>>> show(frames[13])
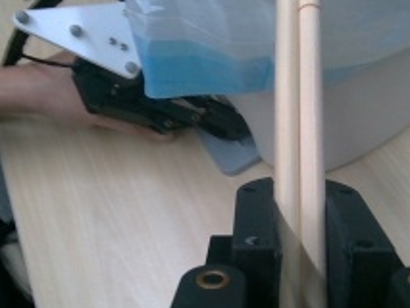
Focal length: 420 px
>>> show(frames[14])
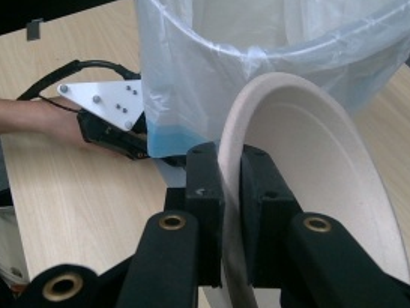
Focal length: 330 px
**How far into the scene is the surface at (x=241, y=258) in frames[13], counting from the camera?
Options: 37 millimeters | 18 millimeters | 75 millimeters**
75 millimeters

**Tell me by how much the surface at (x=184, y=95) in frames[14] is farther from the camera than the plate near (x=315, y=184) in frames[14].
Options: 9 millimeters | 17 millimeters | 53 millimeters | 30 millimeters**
30 millimeters

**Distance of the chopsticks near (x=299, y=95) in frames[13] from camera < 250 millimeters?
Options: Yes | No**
Yes

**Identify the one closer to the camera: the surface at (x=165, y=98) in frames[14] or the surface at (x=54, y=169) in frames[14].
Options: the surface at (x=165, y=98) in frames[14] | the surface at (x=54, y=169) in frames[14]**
the surface at (x=165, y=98) in frames[14]

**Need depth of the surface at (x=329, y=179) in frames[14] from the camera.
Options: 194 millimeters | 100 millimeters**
194 millimeters

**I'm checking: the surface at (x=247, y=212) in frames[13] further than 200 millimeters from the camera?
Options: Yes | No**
No

